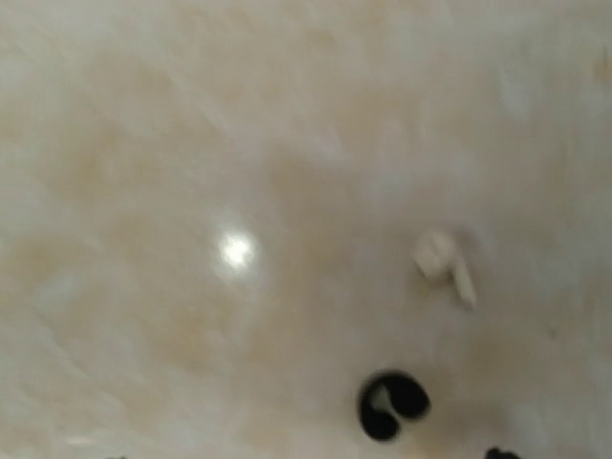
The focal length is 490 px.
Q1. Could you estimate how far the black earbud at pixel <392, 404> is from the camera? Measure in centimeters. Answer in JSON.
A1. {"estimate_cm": 17.2}

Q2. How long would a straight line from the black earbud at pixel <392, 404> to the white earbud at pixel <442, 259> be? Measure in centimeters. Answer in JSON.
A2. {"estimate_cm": 5.8}

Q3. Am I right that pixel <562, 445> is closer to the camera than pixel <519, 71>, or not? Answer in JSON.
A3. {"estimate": true}

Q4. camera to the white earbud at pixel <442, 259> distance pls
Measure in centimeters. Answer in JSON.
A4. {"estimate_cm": 18.7}

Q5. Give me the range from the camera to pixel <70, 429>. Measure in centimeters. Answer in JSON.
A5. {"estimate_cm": 18.1}

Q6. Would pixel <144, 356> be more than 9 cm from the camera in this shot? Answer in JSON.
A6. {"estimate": true}

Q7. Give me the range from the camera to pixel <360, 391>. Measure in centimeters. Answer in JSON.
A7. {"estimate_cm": 17.7}

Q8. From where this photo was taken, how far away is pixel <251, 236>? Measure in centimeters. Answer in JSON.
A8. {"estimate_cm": 19.5}

